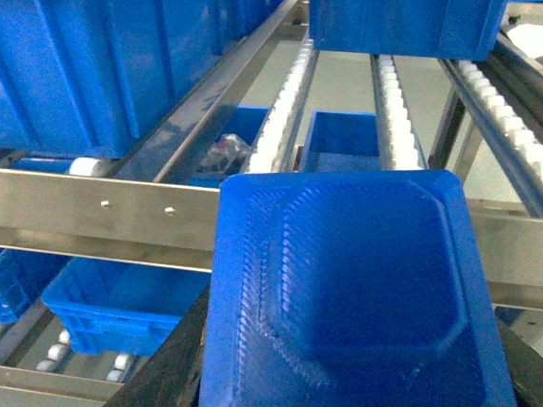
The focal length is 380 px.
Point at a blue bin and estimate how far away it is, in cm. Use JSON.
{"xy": [413, 2], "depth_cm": 62.9}
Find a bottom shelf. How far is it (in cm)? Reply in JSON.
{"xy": [102, 213], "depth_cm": 32.1}
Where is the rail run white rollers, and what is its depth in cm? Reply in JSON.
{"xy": [281, 114], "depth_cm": 48.3}
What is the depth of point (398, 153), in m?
0.41
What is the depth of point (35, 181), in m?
0.32
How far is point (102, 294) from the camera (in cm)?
85.8
